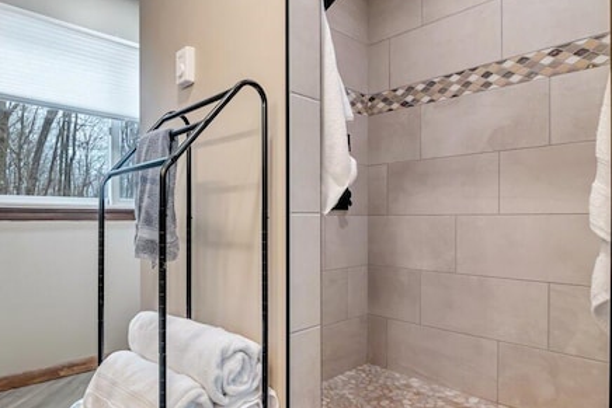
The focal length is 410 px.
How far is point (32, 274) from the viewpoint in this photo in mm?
2323

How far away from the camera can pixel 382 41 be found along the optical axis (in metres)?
2.59

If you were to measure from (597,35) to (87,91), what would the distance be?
257 cm

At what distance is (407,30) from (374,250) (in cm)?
130

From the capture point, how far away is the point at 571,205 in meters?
1.84

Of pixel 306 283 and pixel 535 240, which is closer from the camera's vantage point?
pixel 306 283

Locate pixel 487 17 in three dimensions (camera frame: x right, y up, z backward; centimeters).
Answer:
(89, 92, -217)

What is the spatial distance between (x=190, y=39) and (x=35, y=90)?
1527 mm

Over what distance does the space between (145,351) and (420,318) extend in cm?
172

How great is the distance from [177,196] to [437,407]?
1615 mm

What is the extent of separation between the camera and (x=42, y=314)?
7.70ft

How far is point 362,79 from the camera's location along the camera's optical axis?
261 cm

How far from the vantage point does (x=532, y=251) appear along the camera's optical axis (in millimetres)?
1969

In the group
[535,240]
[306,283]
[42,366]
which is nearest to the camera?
[306,283]

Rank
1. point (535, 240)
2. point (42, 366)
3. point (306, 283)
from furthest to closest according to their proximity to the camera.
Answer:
point (42, 366), point (535, 240), point (306, 283)

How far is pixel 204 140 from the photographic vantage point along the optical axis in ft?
4.32

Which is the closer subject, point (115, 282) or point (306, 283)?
point (306, 283)

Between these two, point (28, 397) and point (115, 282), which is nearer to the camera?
point (28, 397)

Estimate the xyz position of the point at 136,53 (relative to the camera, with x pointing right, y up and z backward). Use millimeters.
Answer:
(-1171, 1034, -2790)

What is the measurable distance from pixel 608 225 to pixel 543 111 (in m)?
1.49

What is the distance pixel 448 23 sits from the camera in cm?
231

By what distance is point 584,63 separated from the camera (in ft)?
5.54

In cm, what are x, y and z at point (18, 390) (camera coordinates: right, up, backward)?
(-162, -105, -217)
